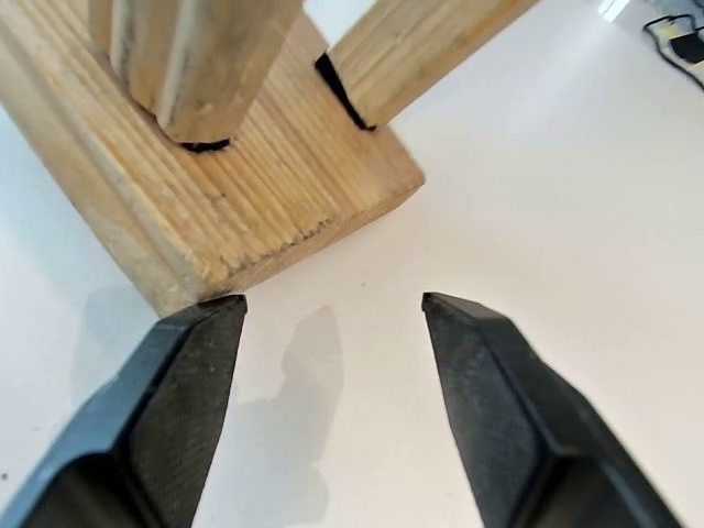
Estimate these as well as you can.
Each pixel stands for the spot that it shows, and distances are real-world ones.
the spot at pixel column 354, row 196 ↔ the spot at pixel column 244, row 223 distance	1.8 inches
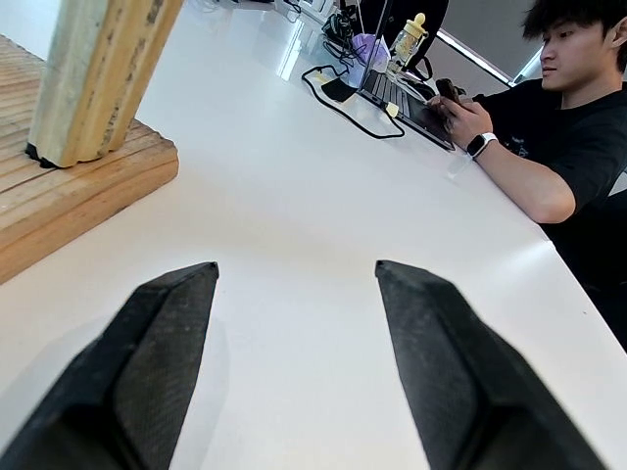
the spot at pixel column 154, row 328 ↔ the spot at pixel column 61, row 141 distance	4.2 inches
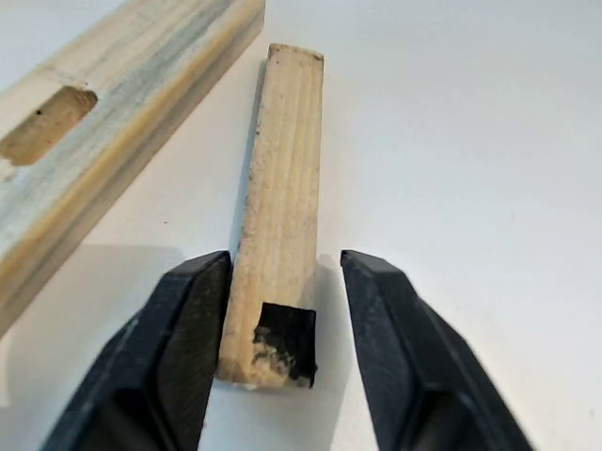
the spot at pixel column 131, row 108 ↔ the spot at pixel column 279, row 125 distance	2.2 inches
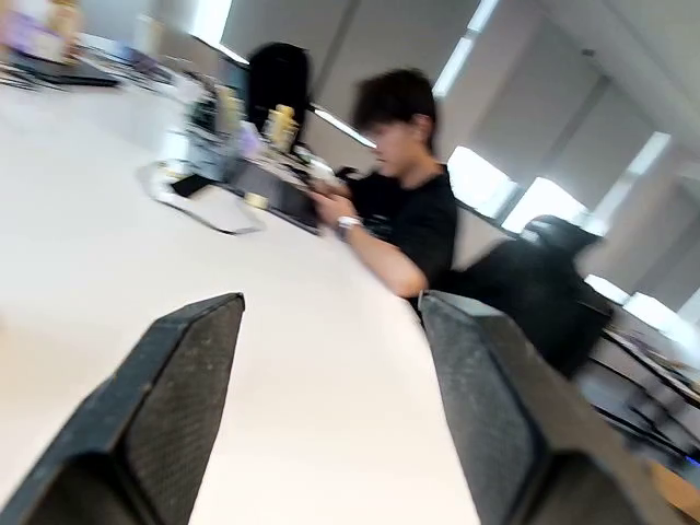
the spot at pixel column 587, row 340 ↔ the spot at pixel column 196, row 418 distance	40.2 inches
